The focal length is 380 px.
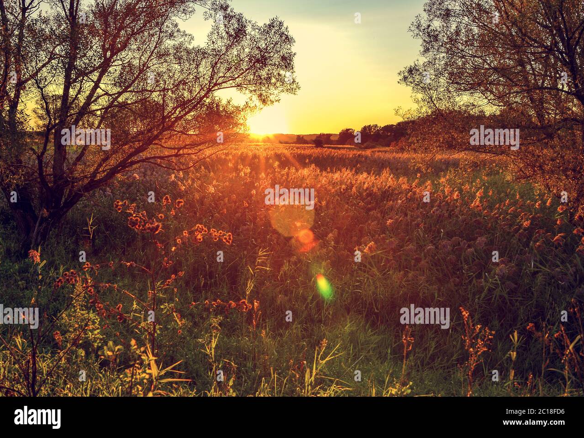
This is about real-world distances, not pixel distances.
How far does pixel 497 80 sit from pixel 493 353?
20.7 feet

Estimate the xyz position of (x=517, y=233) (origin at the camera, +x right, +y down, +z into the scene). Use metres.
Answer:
(3.87, 0.25, 6.61)

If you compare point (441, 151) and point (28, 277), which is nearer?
point (28, 277)

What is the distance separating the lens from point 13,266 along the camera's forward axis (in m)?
6.64

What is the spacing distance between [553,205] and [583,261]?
2.94 meters

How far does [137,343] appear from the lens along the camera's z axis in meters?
4.59

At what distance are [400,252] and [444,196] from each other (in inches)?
127

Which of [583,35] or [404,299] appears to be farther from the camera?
[583,35]

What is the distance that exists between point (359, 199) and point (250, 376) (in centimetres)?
548

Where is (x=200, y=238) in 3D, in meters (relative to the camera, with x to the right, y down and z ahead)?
(-0.67, 0.14, 2.78)

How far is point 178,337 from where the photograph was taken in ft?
15.2

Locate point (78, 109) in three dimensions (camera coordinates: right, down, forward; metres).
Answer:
(-3.94, -2.02, 7.03)

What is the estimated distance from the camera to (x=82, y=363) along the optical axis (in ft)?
12.1

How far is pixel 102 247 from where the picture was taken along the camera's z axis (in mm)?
7818

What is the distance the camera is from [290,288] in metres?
6.03

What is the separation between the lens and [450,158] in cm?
2150

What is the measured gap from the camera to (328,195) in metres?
8.96

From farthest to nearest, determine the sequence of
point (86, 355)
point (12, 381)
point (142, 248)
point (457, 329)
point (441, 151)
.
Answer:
point (441, 151) > point (142, 248) > point (457, 329) > point (86, 355) > point (12, 381)

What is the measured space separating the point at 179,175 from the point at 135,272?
5728 mm

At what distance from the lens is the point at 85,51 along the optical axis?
6.69 meters

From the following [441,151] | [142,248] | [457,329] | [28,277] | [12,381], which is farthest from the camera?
[441,151]

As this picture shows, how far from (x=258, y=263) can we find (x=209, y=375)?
117 inches

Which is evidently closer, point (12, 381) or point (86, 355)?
point (12, 381)
